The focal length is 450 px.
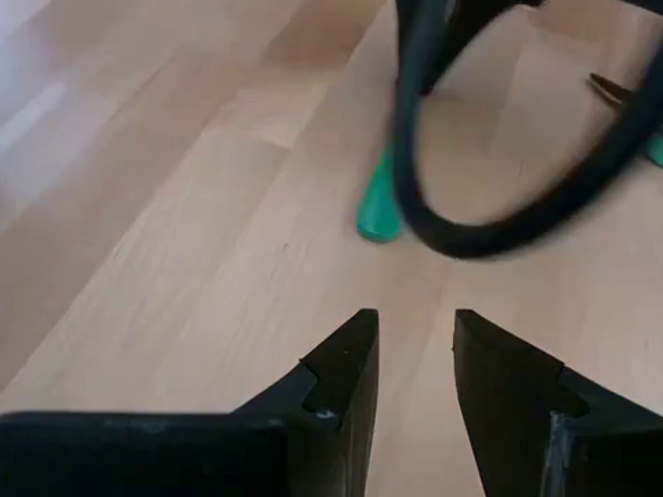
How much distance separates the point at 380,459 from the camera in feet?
0.511

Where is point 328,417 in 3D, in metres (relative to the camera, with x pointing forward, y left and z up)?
(0.059, 0.000, -0.022)

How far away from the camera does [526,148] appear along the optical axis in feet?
0.742

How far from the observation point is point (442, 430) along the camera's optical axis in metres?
0.160

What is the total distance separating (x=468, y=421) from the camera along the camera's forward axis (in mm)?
88

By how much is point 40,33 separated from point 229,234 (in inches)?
7.30

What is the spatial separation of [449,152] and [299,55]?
0.353 ft

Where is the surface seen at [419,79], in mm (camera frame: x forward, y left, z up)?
(228, -45, 87)

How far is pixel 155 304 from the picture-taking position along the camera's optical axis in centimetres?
18.6

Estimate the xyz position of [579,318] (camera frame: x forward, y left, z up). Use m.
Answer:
(0.180, -0.104, -0.029)

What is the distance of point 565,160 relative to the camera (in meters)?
0.221

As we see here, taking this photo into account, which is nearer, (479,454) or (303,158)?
(479,454)

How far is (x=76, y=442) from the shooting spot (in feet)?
0.119

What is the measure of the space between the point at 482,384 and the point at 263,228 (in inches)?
5.57

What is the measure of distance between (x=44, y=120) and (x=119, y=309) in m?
0.120

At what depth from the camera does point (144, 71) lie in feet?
0.839

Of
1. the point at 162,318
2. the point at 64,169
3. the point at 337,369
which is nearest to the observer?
the point at 337,369

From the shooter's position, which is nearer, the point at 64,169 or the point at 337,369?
the point at 337,369

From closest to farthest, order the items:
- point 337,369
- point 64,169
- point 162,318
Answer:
point 337,369 < point 162,318 < point 64,169

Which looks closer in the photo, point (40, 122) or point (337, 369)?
point (337, 369)

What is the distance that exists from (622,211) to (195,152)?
0.689 ft

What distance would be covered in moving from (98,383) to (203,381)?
0.127ft

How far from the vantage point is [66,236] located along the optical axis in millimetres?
203
